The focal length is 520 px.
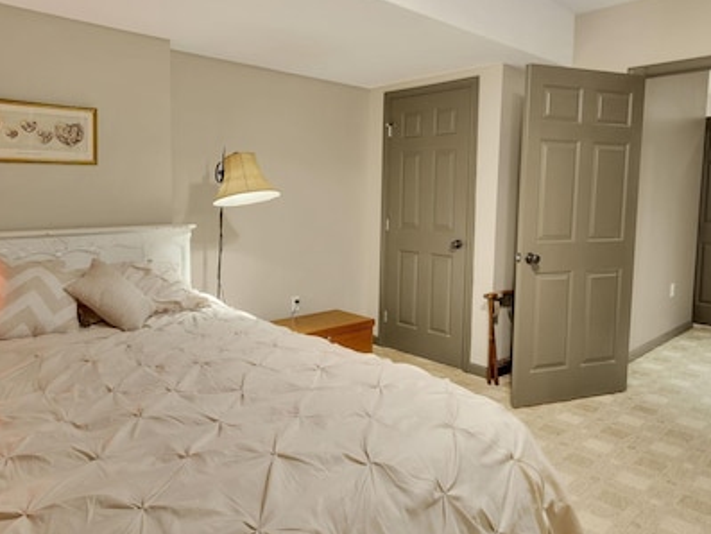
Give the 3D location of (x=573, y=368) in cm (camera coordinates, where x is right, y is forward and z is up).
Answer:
(140, 370, -65)

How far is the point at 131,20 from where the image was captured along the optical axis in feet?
8.53

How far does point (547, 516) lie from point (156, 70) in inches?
114

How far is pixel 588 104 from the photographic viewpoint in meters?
3.50

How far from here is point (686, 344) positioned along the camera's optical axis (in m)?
5.17

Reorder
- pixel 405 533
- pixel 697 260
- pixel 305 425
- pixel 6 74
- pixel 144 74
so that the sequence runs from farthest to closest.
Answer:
pixel 697 260
pixel 144 74
pixel 6 74
pixel 305 425
pixel 405 533

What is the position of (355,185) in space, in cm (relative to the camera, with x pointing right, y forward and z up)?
(-2, 452, 72)

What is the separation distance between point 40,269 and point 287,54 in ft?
6.76

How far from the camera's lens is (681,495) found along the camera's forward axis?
2632 mm

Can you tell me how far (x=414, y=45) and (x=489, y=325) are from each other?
77.8 inches

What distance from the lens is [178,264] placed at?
3.07 metres

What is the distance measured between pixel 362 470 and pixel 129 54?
2.68 meters

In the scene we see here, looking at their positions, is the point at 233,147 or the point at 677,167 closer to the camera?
the point at 233,147

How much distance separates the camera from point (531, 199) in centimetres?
342

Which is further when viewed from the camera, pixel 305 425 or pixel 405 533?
pixel 305 425

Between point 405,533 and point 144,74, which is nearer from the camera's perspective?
point 405,533

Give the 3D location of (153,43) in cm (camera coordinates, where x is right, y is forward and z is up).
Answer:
(-122, 290, 135)

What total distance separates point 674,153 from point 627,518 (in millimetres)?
3616

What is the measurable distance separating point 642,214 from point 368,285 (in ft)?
7.41

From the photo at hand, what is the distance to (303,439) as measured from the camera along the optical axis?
4.28 feet

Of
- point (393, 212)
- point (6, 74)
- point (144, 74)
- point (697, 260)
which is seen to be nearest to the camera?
point (6, 74)

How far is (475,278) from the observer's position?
4015 mm

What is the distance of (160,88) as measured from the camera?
2.98 meters
